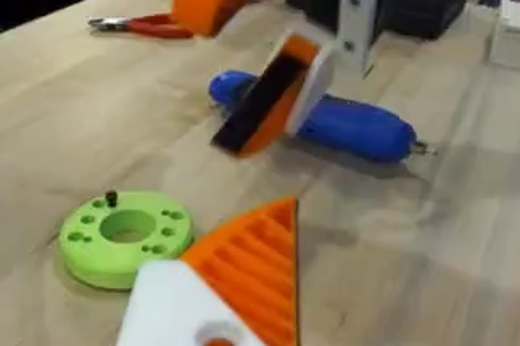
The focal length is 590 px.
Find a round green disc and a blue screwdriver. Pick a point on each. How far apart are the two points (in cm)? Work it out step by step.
Round green disc: pixel (132, 232), depth ≈ 42.2 cm
Blue screwdriver: pixel (351, 126), depth ≈ 50.8 cm
Gap across the image ≈ 18.8 cm
Depth gap = 50.8 - 42.2 = 8.6 cm
Total distance = √(gap across the image² + depth gap²) = √(18.8² + 8.6²) = 20.7 cm
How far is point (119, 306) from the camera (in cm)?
37.1
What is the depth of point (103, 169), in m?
0.492
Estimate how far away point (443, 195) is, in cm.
49.5
